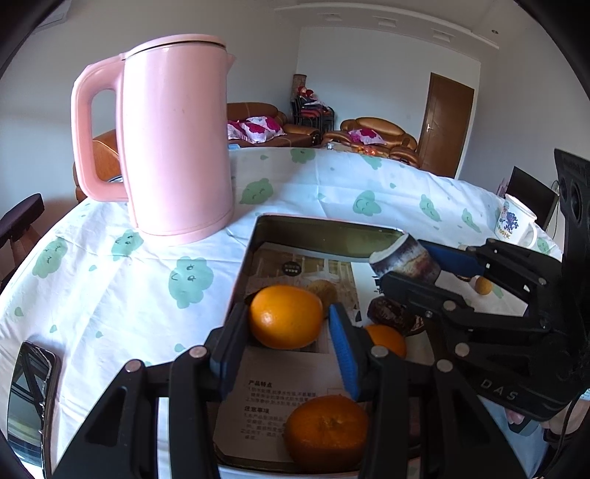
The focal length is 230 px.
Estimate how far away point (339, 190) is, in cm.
35.1
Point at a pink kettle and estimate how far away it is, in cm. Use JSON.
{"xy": [169, 83], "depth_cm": 13.9}
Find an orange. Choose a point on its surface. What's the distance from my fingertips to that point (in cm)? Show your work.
Where the fingertips would meet: pixel (288, 310), depth ≈ 13.1 cm
Orange: pixel (285, 315), depth ≈ 10.4 cm
Ahead = object depth - fingertip depth = 10.4 - 13.1 = -2.7 cm
Right of the fingertips ≈ -0.1 cm
Down from the fingertips ≈ -0.5 cm
Straight-line distance = √(ahead² + right² + down²) = √((-2.7)² + (-0.1)² + (-0.5)²) = 2.7 cm
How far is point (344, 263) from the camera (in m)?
0.227
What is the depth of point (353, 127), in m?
3.318
